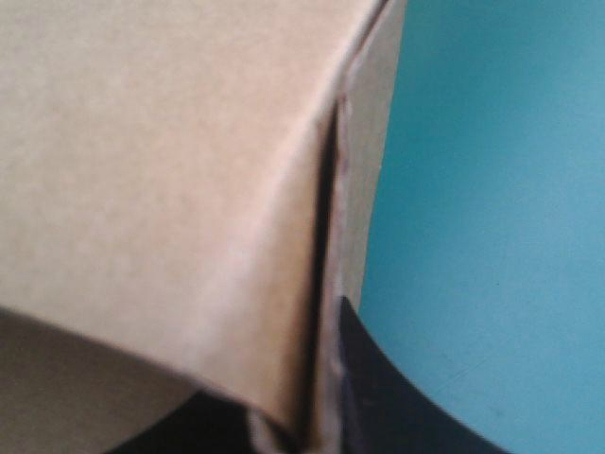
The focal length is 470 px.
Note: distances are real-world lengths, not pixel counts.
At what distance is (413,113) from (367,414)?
268 mm

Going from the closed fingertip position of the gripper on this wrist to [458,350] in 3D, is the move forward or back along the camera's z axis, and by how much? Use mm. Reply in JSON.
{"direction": "forward", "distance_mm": 99}

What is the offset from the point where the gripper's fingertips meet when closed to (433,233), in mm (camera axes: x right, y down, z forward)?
(72, -17, 136)

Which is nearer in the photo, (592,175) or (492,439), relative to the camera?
(492,439)

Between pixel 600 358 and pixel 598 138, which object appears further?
pixel 598 138

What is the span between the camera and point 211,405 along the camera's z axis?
7.1 centimetres

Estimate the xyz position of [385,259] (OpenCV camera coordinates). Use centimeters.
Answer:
(4.6, 3.0, 25.5)

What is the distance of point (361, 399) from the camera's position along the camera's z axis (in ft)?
0.242

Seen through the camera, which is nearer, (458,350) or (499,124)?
(458,350)

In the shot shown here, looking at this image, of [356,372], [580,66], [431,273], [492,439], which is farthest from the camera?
[580,66]

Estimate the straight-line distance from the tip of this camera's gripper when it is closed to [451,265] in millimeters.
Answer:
146

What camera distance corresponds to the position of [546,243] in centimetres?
24.4

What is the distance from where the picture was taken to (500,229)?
253 mm

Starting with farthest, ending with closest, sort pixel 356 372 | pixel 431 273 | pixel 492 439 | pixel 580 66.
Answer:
1. pixel 580 66
2. pixel 431 273
3. pixel 492 439
4. pixel 356 372

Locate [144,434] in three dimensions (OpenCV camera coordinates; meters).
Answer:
(-0.021, 0.031, 0.063)

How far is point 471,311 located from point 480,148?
106 millimetres

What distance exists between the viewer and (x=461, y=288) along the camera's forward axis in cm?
23.8

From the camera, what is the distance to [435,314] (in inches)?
9.18

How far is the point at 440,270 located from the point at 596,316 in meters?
0.072

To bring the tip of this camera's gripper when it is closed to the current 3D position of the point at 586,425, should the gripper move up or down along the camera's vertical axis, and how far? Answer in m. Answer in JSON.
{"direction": "down", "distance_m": 0.059}

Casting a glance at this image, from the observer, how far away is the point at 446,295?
0.237m

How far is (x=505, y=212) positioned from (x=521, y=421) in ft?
0.351

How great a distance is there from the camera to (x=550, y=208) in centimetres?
25.5

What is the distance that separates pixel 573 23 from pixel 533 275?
20.8 cm

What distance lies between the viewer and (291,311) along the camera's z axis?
0.090 meters

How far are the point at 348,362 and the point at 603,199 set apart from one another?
0.746 feet

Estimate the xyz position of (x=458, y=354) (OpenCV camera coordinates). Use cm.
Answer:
(7.3, 7.0, 22.1)
